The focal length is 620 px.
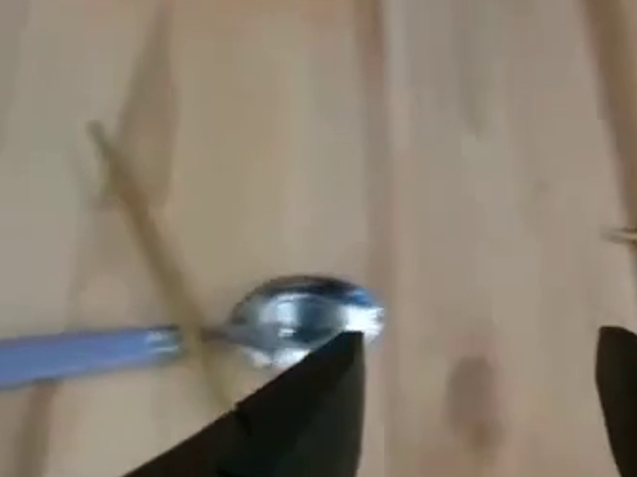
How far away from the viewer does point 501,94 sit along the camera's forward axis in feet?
0.821

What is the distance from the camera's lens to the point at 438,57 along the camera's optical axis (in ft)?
0.866

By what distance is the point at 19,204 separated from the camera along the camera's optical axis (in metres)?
0.287

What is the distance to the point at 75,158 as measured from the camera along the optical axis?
28.9cm

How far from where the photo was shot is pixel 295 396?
7.9 cm

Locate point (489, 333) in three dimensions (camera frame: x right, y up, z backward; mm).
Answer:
(62, -35, -216)

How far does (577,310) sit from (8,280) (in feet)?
0.741

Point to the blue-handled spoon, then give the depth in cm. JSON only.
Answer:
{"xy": [168, 335], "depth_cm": 24.2}

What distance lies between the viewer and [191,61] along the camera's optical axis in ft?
0.964

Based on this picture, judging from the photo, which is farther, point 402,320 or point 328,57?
point 328,57

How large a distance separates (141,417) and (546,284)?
0.157 metres

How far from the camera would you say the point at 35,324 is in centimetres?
26.3

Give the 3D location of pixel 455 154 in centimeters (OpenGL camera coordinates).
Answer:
(5.6, 3.4, -24.5)

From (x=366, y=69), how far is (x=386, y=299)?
105mm

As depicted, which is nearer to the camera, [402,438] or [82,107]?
[402,438]

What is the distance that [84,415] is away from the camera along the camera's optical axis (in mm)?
244

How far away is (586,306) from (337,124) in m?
0.126
